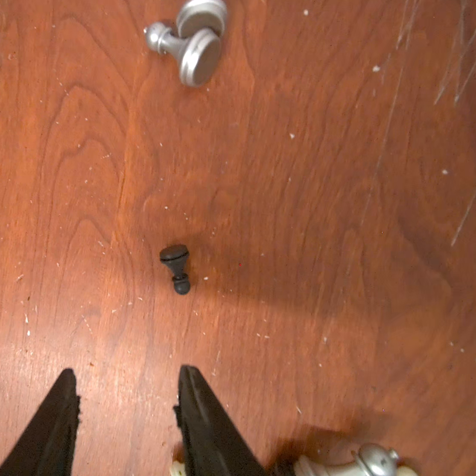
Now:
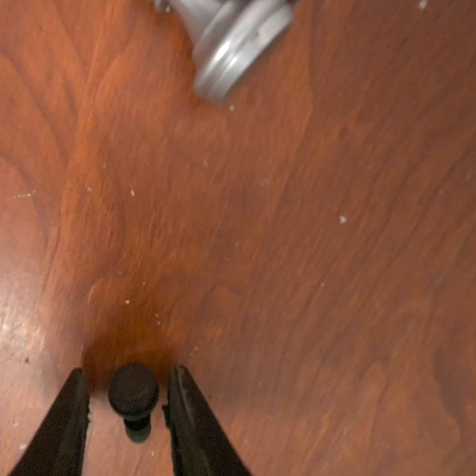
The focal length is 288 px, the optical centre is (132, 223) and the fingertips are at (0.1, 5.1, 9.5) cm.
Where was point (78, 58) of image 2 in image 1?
[127, 85]
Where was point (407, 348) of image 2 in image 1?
[370, 216]
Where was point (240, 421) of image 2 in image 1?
[255, 285]
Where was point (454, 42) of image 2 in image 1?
[334, 24]
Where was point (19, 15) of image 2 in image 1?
[99, 74]
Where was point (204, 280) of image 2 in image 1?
[210, 187]
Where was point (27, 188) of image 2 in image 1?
[107, 152]
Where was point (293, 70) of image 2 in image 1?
[238, 62]
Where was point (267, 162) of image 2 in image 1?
[234, 113]
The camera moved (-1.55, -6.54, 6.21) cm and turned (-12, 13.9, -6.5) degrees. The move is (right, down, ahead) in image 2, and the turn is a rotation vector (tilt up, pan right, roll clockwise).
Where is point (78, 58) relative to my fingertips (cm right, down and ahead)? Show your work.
In image 1: (127, 85)
Lens distortion: small, but non-square pixels can throw off triangulation
Estimated depth ≈ 7.9 cm
Right of the camera ≈ -1.5 cm
Down from the camera ≈ -4.2 cm
Offset = (right, down, depth) − fingertips = (-1.5, -4.2, 7.9) − (0.1, 5.1, 9.5) = (-1.6, -9.3, -1.6) cm
Is that point where the fingertips would close? no
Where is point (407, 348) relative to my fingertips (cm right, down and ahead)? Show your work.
In image 1: (370, 216)
Lens distortion: small
Corrected for the turn = (370, 216) rotated by (12, -13.9, 6.5) degrees = (276, 180)
Disparity in y = 180 − 348 = -168 px
Pixels from centre = 180 − 223 = -43 px
Depth = (focal length × move down − pixels from centre × move ahead) ÷ disparity = (288 × (-6.54) − (-43) × 6.21) ÷ (-168) = (-1883.52 − (-267.03)) ÷ (-168) = -1616.49 ÷ (-168) = 9.6 cm
Right of the camera ≈ 9.2 cm
Down from the camera ≈ 3.9 cm
Offset = (right, down, depth) − fingertips = (9.2, 3.9, 9.6) − (0.1, 5.1, 9.5) = (9.1, -1.2, 0.1) cm
Is that point where the fingertips would close? no
